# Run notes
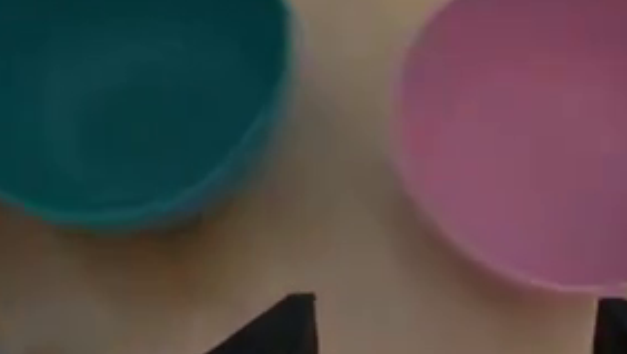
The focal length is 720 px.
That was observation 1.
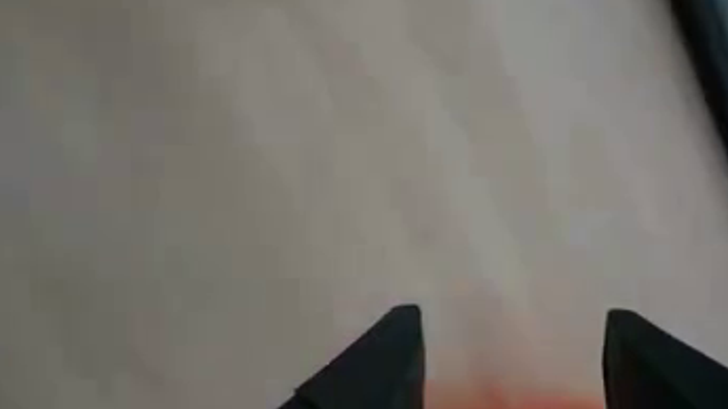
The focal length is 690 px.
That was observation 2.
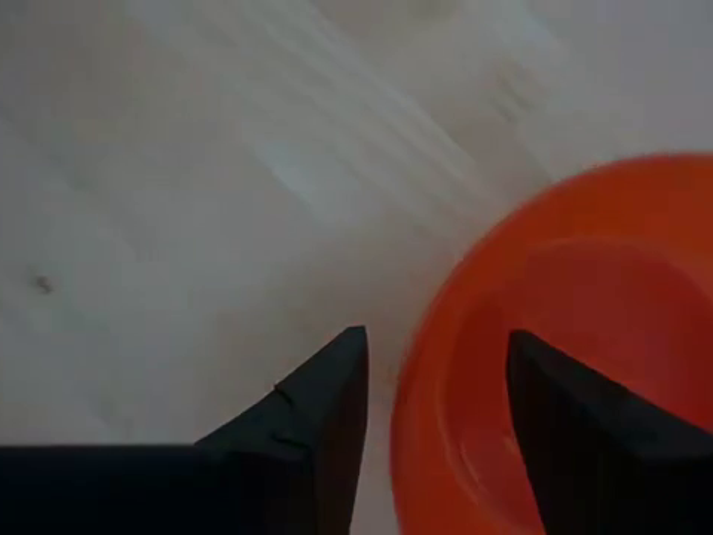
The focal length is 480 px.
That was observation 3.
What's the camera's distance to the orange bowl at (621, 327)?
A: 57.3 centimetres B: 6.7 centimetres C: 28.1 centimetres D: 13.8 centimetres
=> D
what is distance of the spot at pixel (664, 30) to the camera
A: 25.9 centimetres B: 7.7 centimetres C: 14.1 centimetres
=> C
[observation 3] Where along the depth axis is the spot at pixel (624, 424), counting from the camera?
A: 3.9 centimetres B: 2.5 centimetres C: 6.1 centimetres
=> C
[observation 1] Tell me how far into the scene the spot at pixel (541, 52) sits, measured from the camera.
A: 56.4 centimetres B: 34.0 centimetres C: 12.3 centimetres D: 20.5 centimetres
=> B
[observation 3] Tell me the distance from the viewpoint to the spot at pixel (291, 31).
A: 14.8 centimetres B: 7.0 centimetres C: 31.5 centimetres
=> A
